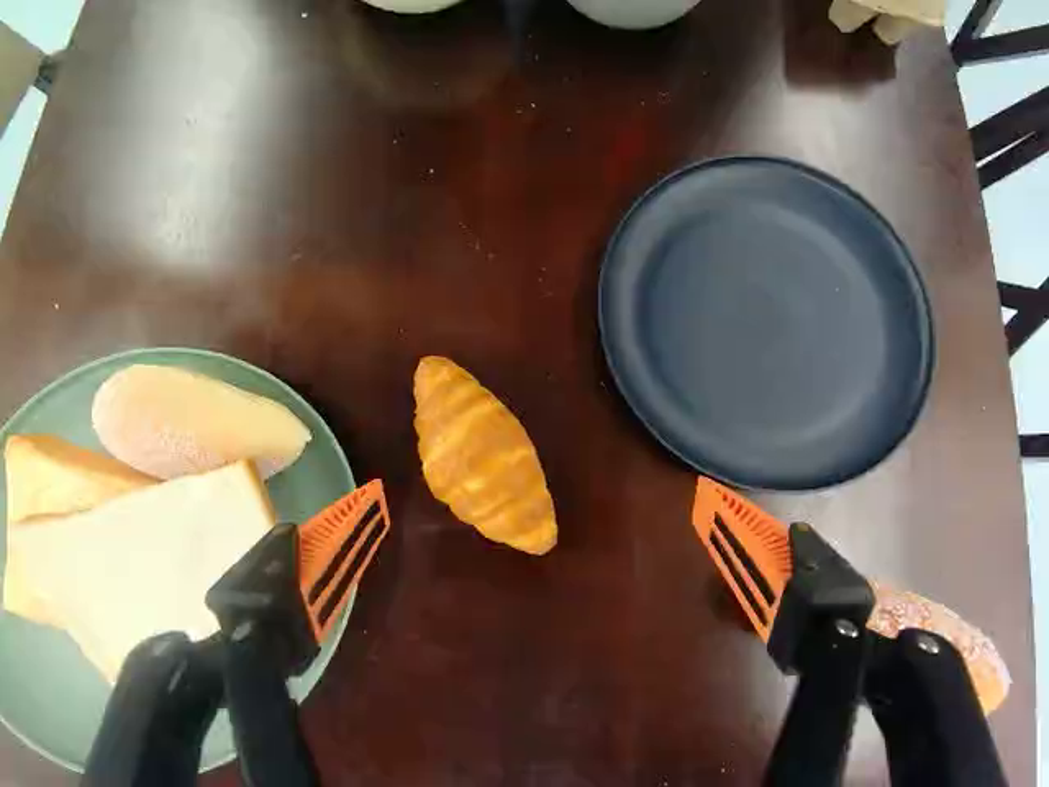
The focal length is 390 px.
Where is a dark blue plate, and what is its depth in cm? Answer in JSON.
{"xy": [762, 307], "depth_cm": 29.7}
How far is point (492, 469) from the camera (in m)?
0.23
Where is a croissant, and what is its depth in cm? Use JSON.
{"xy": [482, 468], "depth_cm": 22.5}
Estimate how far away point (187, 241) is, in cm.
27.8
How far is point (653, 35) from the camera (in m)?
0.33
